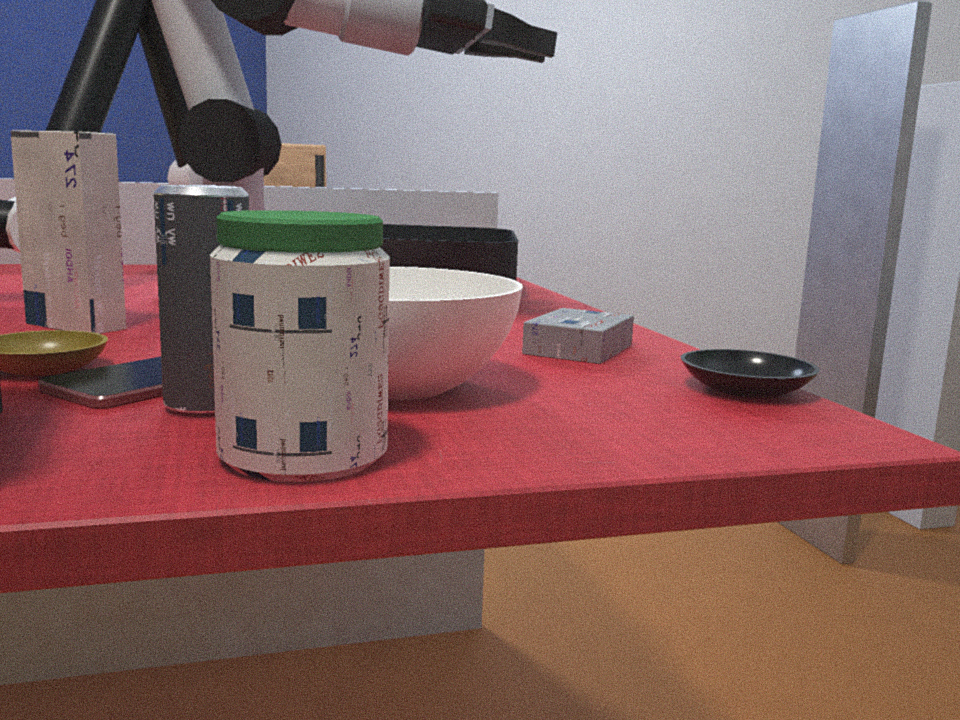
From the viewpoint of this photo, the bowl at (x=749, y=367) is 25.9 inches away.
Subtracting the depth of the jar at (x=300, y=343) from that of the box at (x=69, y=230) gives 13.0 inches.
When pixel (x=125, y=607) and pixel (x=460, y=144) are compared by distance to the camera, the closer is pixel (x=125, y=607).
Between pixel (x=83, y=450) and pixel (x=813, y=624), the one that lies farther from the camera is pixel (x=813, y=624).
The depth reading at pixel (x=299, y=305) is 15.3 inches.
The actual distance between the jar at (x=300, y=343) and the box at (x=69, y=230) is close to 17.1 inches.
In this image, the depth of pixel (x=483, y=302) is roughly 20.7 inches.
